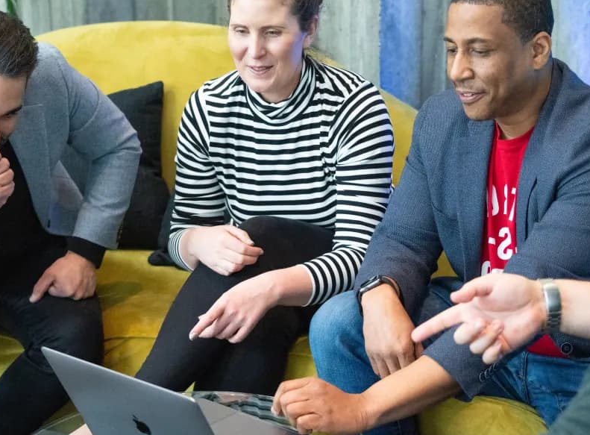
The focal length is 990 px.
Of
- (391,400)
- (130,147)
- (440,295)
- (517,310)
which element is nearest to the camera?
(517,310)

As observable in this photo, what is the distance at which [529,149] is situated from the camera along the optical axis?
1636mm

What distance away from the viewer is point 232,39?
76.0 inches

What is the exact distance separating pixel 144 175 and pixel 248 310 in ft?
2.68

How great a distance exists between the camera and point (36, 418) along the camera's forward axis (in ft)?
6.37

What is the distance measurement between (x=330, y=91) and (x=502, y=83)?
459 millimetres

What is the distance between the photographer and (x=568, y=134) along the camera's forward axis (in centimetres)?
159

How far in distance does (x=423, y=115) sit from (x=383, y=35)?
0.98m

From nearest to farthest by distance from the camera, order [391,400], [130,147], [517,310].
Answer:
1. [517,310]
2. [391,400]
3. [130,147]

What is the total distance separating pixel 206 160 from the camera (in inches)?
82.1

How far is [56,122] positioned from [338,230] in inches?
24.7

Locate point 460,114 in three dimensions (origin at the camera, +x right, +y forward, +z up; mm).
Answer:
(293, 1759, 182)

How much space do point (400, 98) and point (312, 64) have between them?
0.82 m

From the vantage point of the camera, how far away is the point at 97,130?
2128mm

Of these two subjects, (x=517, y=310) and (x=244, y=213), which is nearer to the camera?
(x=517, y=310)

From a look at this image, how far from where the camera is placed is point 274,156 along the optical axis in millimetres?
2035

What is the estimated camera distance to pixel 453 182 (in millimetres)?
1739

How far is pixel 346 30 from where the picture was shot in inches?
110

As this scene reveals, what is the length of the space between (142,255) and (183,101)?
0.40 meters

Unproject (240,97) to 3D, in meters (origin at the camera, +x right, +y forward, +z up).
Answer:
(-0.11, 2.06, 0.25)

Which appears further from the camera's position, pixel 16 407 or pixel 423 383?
pixel 16 407

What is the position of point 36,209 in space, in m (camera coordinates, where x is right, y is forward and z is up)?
(-0.54, 2.06, 0.02)

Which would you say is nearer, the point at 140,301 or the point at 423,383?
the point at 423,383
